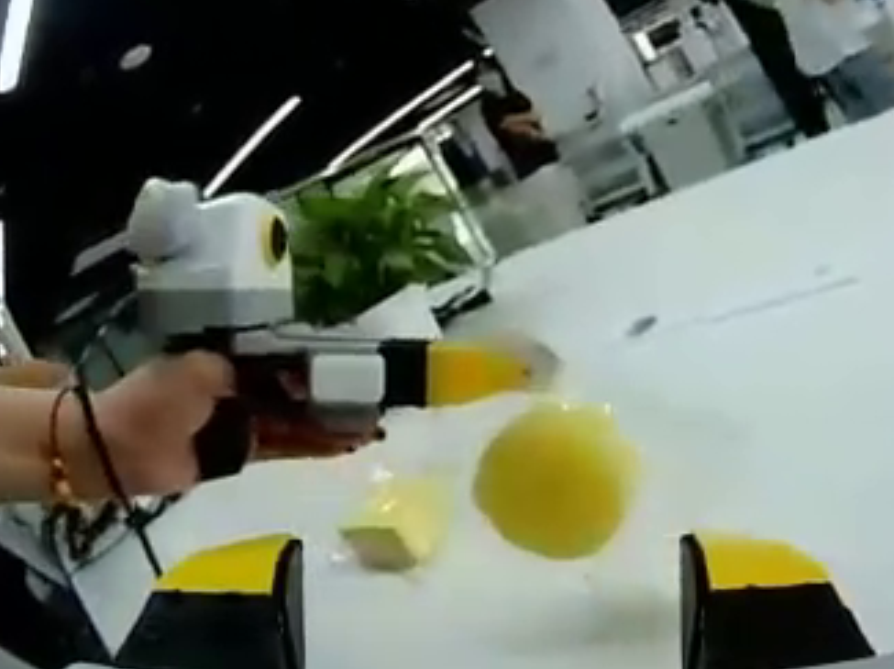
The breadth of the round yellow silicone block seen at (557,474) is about 76 millimetres.
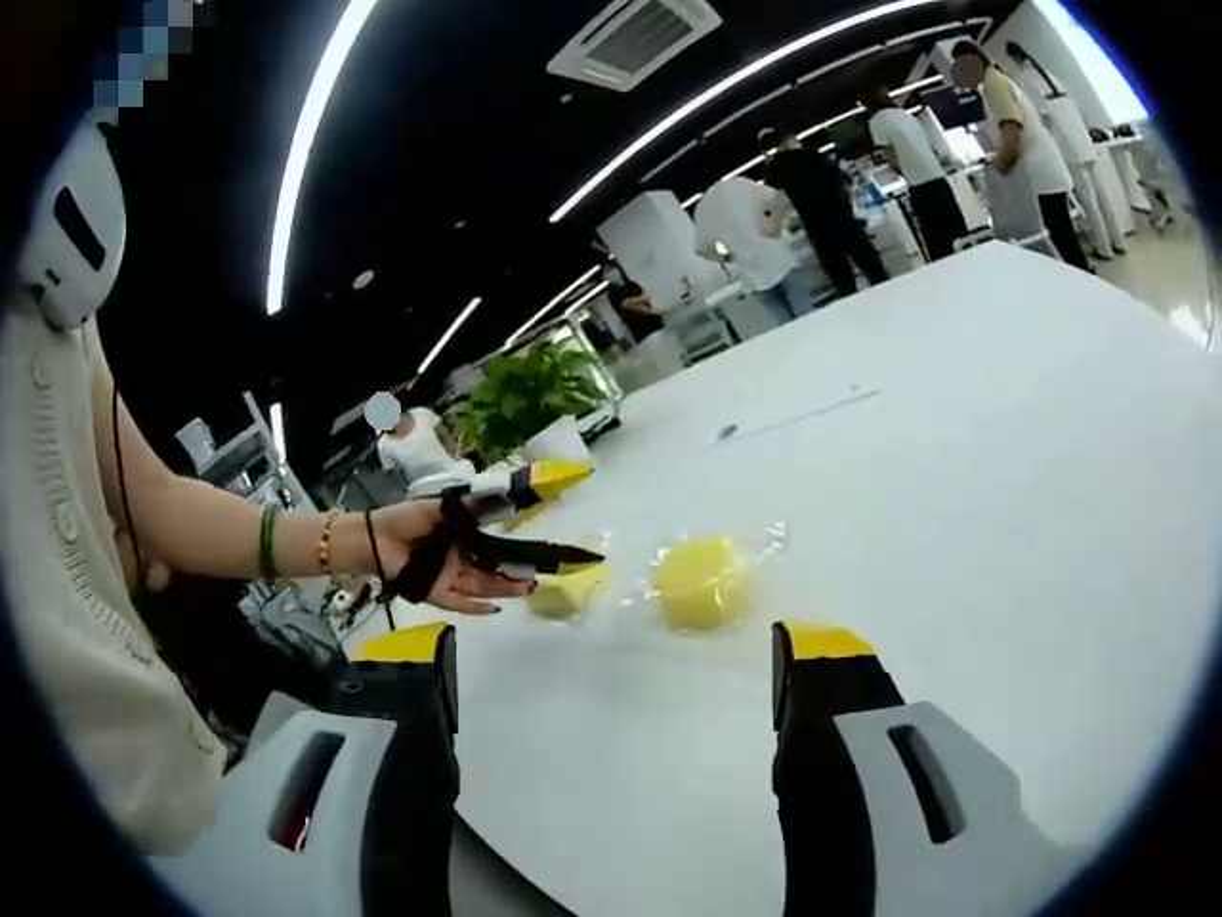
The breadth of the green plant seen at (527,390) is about 185 millimetres.
